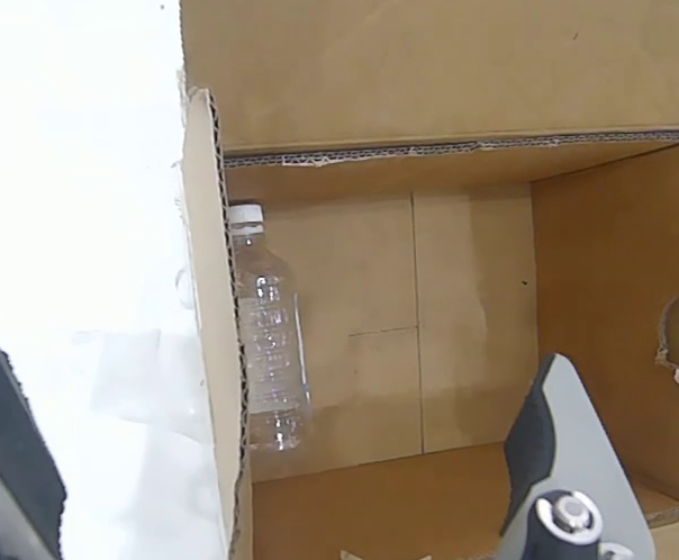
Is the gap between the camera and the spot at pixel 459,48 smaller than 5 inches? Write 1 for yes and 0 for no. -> 0
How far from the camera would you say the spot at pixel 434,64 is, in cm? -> The depth is 25.9 centimeters.
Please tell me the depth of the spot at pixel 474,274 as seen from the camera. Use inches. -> That's 18.6 inches.
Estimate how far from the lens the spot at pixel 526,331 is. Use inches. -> 19.2 inches or so.
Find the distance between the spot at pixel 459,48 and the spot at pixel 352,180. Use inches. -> I get 4.6 inches.
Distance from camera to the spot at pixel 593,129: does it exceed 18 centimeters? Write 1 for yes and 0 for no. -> 1
